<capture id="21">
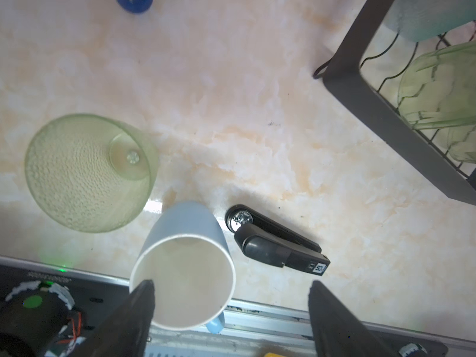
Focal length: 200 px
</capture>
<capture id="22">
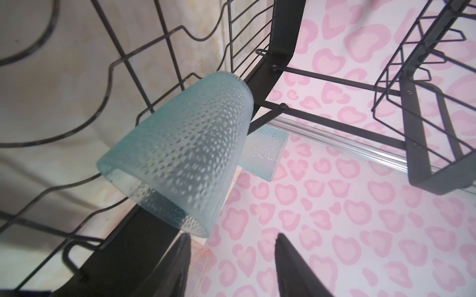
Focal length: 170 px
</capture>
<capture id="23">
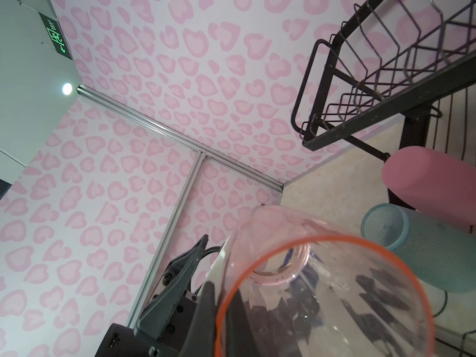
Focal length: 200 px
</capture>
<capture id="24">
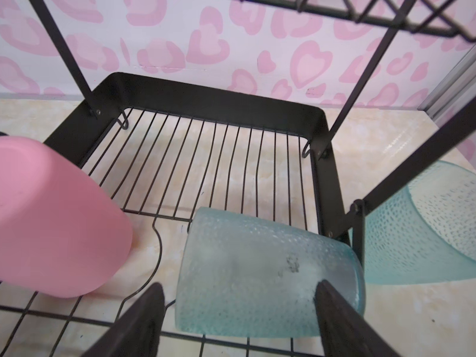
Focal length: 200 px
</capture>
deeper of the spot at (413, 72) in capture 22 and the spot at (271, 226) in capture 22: the spot at (271, 226) in capture 22
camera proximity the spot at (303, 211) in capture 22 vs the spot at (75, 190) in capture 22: the spot at (75, 190) in capture 22
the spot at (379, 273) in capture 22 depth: 16.9 in
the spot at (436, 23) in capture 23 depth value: 14.6 in
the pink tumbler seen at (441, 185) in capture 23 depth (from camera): 10.4 in
